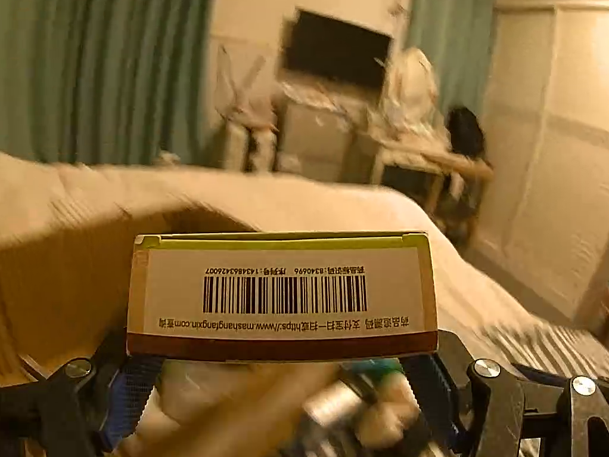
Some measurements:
**Check whether the small carton near (282, 297) measures more than 6 cm from side to side. Write 1 for yes and 0 for no.**
0

**Depth-wise, which is further back, the object near (69, 287) or the small carton near (282, 297)? Tell me briefly.**
The object near (69, 287), I'd say.

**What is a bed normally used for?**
A bed is normally used for sleeping or resting.

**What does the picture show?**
A gripper holds a small box with an upside-down barcode label in front of a bed in a cluttered bedroom.

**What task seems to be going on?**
Picking up a small box

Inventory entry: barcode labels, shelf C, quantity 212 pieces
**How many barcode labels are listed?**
The entry lists 212 pieces.

